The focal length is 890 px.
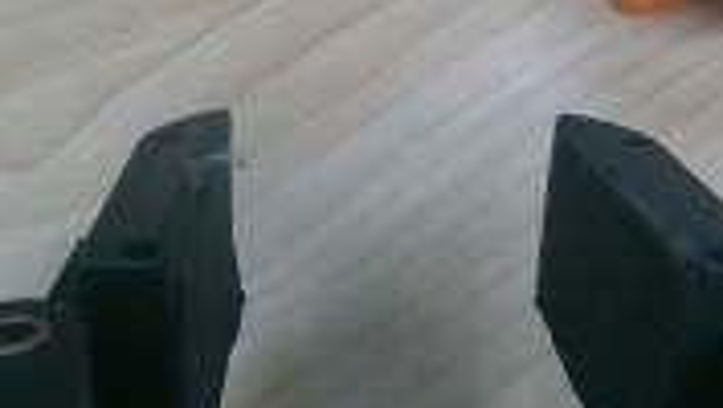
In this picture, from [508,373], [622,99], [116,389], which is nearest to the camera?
[116,389]

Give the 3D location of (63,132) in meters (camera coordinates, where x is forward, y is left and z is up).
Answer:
(0.139, 0.048, 0.011)

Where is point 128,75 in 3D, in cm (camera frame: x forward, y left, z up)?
(14.4, 3.9, 2.1)

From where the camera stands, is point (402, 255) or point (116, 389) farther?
point (402, 255)

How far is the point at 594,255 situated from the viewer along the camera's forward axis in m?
0.092

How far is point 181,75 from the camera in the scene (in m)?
0.145

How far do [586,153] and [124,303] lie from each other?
5.0cm

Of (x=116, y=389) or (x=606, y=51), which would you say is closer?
(x=116, y=389)

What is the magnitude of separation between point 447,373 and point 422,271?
0.015 metres

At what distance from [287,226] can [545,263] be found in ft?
0.127

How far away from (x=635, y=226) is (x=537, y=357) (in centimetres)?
4.7

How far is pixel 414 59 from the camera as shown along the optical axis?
0.148 m

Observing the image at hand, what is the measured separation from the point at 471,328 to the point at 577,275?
0.110ft

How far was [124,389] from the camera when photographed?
0.077m

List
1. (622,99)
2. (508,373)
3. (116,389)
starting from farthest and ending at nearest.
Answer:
(622,99) → (508,373) → (116,389)

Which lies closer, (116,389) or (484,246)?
(116,389)

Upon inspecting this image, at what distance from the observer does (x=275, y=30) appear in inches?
5.90

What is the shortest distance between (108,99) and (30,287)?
3.4 cm

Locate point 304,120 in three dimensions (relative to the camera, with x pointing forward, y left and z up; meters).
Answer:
(0.142, 0.009, 0.014)

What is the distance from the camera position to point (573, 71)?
0.149 meters

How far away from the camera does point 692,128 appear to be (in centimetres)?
14.5

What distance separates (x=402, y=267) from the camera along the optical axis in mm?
132

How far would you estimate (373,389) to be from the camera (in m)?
0.123
